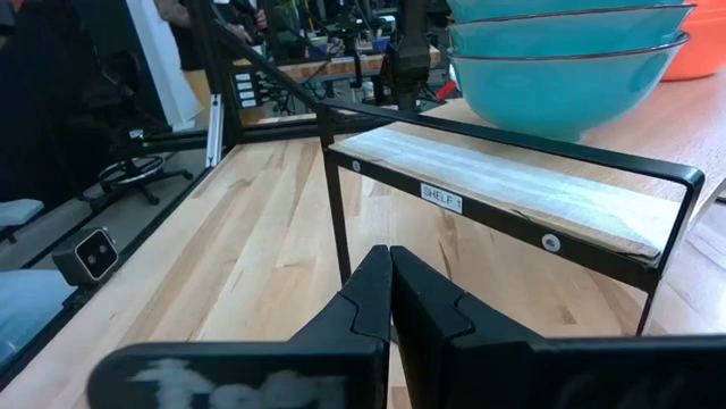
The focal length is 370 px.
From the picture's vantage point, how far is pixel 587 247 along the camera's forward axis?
146mm

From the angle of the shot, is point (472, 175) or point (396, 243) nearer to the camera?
point (472, 175)

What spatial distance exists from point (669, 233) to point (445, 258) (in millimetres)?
237

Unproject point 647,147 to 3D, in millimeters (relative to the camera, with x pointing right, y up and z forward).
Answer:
(170, 35, 218)

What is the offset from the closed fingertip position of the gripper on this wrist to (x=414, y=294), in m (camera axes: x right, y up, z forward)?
(0.000, 0.000, -0.031)

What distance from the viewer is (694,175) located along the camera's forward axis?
115mm

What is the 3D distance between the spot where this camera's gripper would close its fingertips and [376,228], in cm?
32.0

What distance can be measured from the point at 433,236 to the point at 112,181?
2667mm

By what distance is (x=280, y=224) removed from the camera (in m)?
0.463

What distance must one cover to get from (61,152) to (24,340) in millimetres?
2449

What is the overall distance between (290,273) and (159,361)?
1.150 feet

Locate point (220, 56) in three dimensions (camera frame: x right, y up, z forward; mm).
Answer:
(-282, 296, 729)

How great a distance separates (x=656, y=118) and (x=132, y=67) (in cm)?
289.0

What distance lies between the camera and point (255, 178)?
60.3 centimetres

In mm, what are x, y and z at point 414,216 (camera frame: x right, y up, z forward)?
(62, -13, 440)

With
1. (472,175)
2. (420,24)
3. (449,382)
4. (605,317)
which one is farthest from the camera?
(420,24)

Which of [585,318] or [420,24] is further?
[420,24]

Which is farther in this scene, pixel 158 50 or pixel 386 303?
pixel 158 50

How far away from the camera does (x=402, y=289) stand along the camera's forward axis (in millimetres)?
88

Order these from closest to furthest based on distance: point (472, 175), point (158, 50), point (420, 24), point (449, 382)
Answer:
point (449, 382), point (472, 175), point (420, 24), point (158, 50)

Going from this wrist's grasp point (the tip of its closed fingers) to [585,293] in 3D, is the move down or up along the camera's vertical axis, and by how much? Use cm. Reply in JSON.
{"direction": "down", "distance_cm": 5.5}

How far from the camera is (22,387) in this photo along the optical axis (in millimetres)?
290

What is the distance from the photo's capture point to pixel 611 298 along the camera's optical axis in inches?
11.71

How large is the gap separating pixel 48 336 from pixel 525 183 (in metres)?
0.422

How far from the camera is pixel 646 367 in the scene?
0.114 ft

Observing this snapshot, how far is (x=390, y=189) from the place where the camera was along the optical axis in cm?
50.8

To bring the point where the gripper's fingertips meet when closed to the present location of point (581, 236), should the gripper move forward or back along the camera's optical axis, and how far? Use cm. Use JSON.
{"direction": "forward", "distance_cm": 3.9}
